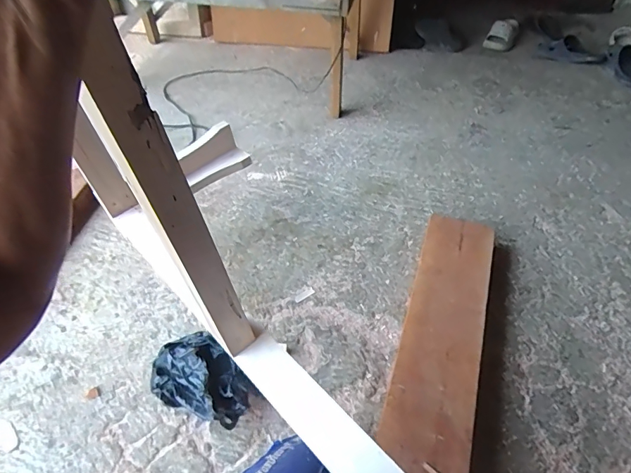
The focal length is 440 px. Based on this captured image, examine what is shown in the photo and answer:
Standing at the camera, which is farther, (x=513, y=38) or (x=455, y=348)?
(x=513, y=38)

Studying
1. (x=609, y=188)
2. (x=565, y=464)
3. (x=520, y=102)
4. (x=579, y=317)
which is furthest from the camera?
(x=520, y=102)

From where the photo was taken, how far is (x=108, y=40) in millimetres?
272

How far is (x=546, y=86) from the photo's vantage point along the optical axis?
159.6 centimetres

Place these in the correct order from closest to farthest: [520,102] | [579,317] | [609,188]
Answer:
[579,317], [609,188], [520,102]

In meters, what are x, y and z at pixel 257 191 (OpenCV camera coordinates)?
(-0.164, -0.126, 1.234)

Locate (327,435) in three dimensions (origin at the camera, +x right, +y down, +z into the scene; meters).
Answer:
(0.016, 0.264, 0.582)

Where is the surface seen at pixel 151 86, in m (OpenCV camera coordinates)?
(-0.598, -0.544, 1.594)

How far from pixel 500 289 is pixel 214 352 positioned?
640 mm

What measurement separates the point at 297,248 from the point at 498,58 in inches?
50.15

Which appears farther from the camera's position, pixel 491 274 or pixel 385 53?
pixel 385 53

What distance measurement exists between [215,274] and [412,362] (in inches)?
18.17

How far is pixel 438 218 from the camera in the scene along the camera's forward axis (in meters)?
1.073

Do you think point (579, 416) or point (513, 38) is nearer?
point (579, 416)

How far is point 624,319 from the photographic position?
37.44 inches

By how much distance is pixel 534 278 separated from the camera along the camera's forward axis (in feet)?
3.383

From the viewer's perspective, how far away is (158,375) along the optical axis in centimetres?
83.6

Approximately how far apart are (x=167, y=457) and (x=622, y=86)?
1.802 m

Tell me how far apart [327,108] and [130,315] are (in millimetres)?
917

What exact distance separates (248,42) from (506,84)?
1046 mm

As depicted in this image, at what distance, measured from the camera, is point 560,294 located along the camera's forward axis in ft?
3.272

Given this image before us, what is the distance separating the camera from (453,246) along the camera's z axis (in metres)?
1.006

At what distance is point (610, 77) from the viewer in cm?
159.0
